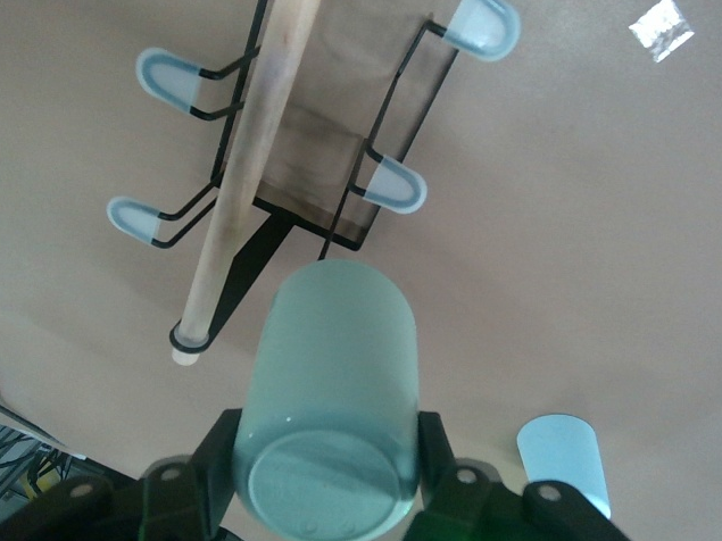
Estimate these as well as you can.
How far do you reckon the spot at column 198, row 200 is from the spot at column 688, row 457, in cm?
51.9 cm

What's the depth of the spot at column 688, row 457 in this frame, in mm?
429 mm

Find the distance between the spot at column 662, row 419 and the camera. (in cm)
41.2 cm

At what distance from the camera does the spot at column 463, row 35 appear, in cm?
15.5 cm

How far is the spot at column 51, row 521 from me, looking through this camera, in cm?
9.6 cm

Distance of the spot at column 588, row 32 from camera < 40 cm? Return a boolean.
True

